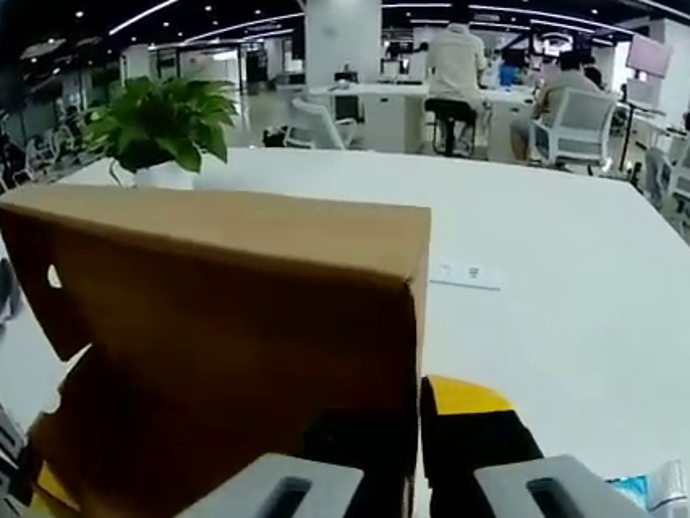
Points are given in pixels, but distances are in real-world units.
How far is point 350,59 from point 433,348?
5.527m

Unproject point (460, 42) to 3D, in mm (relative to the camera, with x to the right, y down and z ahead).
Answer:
(817, -1616, 2076)

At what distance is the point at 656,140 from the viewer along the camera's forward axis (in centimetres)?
212.4

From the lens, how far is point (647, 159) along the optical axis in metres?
2.012

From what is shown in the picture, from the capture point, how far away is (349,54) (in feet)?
15.652

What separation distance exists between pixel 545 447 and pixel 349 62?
567.3cm

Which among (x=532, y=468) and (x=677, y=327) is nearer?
(x=532, y=468)

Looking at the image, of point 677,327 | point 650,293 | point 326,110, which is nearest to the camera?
point 677,327

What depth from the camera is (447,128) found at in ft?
8.188

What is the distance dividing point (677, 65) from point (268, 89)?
243.22 inches

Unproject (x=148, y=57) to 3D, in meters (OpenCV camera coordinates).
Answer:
(-4.232, -3.831, 5.204)

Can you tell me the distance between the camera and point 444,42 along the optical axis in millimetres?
2131

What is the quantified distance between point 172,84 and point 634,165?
370.9 centimetres

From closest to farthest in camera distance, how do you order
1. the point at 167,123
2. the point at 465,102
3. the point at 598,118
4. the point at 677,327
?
the point at 677,327, the point at 167,123, the point at 598,118, the point at 465,102

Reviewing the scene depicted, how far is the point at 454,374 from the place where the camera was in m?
0.325

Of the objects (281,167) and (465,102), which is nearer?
(281,167)

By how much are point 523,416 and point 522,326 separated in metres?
0.131

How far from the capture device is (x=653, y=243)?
466mm

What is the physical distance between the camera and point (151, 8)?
3817 millimetres

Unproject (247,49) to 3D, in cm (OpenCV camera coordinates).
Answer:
(-195.3, -370.3, 520.8)

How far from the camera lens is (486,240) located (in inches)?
21.28

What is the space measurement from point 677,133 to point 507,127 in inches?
70.62

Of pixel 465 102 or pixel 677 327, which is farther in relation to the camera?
pixel 465 102
